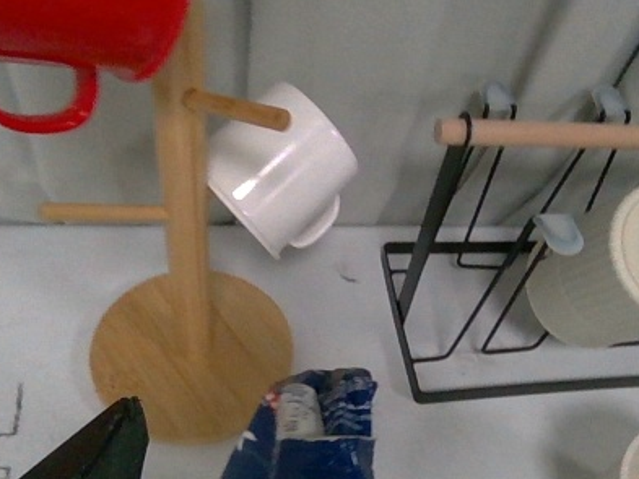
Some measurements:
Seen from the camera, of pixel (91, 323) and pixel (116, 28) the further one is pixel (91, 323).
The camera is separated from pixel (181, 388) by 391mm.
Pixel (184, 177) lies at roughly 291mm from the camera.
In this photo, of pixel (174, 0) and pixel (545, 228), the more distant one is pixel (545, 228).
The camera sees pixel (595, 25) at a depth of 360mm.
